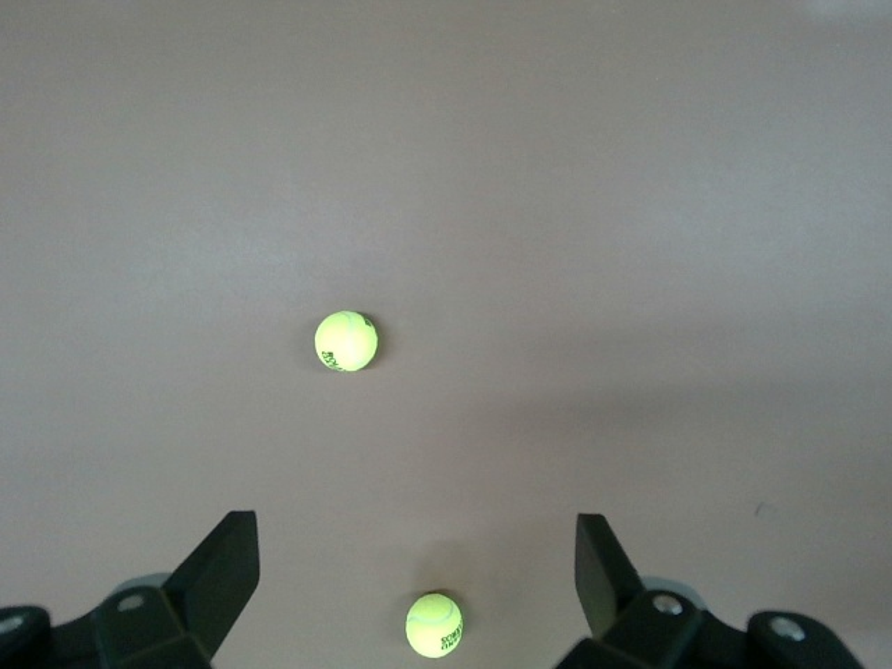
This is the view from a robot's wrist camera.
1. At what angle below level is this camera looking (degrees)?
about 85°
